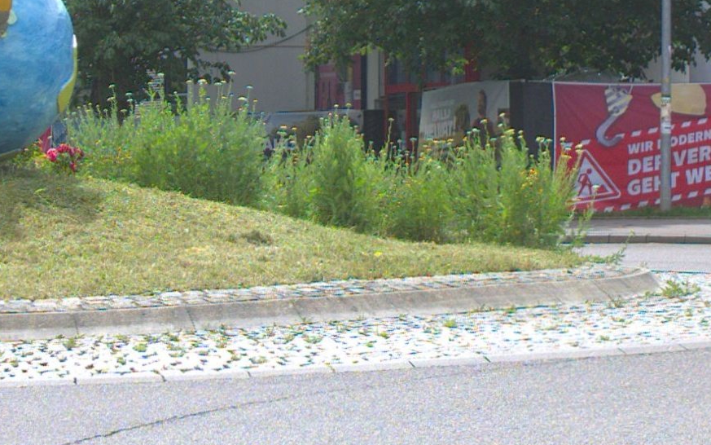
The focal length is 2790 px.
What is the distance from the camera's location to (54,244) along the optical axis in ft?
68.3

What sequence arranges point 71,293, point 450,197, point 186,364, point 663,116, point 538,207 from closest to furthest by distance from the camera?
1. point 186,364
2. point 71,293
3. point 538,207
4. point 450,197
5. point 663,116

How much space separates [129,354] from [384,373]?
1760 mm

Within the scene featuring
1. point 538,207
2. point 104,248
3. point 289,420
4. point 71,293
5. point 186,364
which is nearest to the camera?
point 289,420

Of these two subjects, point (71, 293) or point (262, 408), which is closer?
point (262, 408)

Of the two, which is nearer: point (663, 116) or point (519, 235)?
point (519, 235)

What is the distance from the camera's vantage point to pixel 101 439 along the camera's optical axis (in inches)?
516

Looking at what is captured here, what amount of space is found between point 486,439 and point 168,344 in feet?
16.2

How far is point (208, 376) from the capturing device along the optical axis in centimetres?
1577

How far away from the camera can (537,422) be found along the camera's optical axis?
1366 cm

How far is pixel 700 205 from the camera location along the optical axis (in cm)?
4054

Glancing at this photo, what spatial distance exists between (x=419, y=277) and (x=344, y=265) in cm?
65

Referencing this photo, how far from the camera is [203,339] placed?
17.7m

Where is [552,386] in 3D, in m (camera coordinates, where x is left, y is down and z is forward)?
(-1.07, 0.88, 15.25)

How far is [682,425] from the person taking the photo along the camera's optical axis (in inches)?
535

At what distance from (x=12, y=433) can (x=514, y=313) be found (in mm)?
6669

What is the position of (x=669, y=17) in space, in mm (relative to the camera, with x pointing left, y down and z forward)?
(-4577, -2974, 41089)

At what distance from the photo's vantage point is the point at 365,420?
13.8 meters

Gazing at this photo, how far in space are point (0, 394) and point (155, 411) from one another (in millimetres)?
1309

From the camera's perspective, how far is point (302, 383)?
15.4 meters

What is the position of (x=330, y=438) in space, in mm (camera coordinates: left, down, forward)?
(117, 1003, 13033)

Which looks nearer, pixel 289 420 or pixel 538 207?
pixel 289 420

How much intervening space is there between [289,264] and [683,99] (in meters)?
22.0
